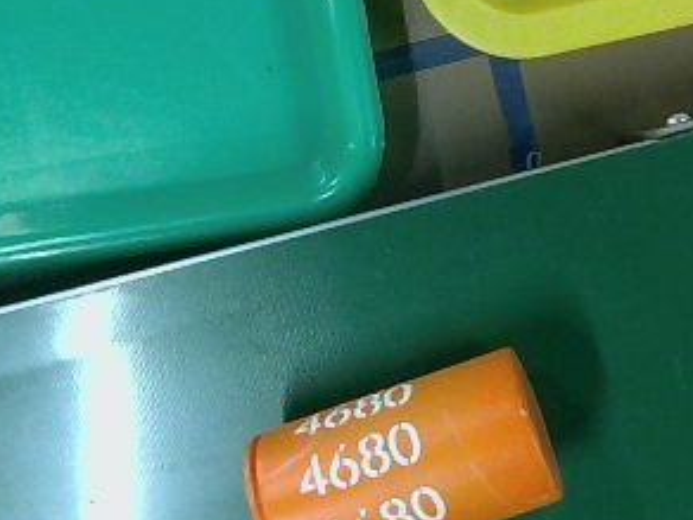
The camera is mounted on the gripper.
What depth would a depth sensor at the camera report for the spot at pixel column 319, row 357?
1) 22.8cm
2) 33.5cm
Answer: 2
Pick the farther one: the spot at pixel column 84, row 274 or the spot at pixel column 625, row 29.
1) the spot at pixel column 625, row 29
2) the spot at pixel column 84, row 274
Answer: 2
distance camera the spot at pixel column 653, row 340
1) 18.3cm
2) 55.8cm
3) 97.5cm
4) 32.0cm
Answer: 4
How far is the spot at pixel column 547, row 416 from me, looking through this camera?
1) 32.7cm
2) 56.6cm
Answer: 1
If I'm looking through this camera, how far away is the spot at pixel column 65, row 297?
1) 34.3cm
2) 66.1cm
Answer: 1
